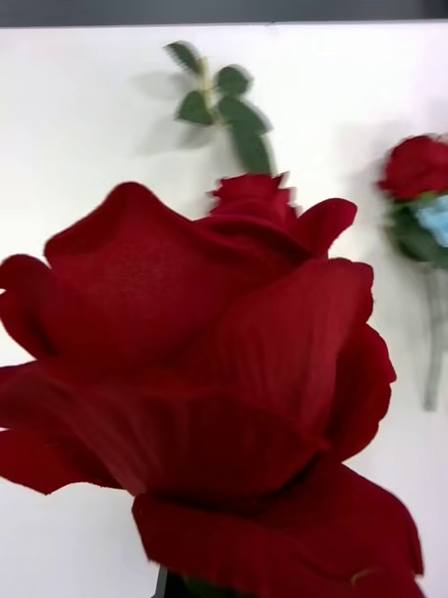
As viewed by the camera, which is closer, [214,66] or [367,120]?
[214,66]

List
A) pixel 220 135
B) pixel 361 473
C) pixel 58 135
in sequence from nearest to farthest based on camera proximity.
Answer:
pixel 58 135
pixel 220 135
pixel 361 473

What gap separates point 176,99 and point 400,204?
27.0 cm

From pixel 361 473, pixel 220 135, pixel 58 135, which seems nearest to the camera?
pixel 58 135

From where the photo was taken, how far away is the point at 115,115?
12.67 inches

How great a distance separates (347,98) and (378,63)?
7.6cm

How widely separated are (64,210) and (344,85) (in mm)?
346

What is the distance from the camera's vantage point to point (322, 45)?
16.32 inches

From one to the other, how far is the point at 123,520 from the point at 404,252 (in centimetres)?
40.8

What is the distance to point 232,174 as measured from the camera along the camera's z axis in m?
0.361

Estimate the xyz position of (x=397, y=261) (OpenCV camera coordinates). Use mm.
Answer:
(208, -45, 432)

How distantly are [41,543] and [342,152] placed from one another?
46.9cm

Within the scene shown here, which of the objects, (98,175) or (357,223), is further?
(357,223)

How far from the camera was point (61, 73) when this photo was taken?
307 millimetres

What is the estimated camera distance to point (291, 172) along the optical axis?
0.386 metres

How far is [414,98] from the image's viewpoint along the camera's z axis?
0.464 metres

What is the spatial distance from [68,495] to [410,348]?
0.386m

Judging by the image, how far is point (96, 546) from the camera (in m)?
0.293

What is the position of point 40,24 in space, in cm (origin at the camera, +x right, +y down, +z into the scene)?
(-15.4, -23.4, 30.8)

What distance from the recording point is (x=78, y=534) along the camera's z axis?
0.289 metres

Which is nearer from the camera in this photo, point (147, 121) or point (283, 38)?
point (147, 121)

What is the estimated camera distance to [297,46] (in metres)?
0.401

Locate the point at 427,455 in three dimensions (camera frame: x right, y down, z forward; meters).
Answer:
(0.245, 0.186, 0.432)
